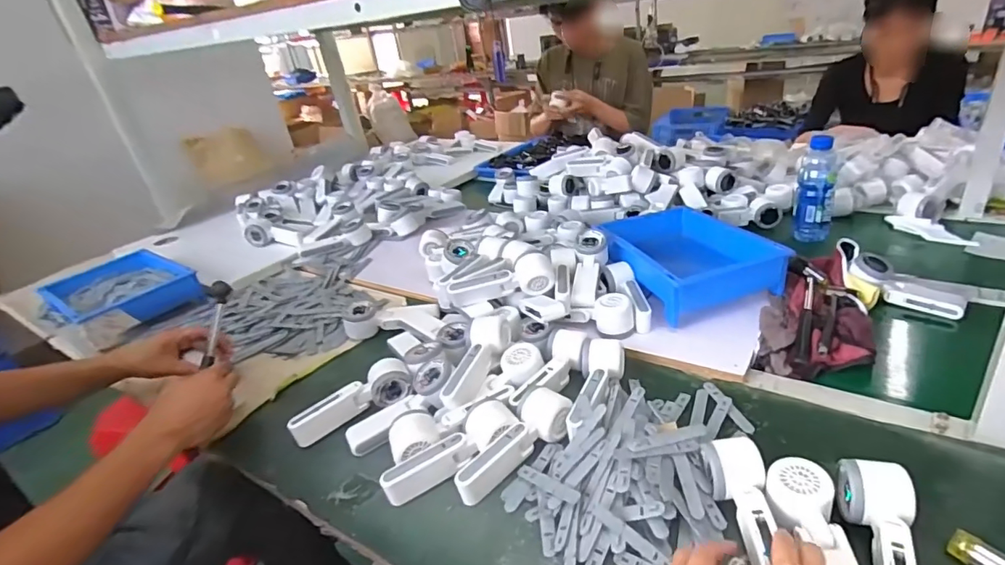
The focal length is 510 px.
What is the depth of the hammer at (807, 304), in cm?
76.9
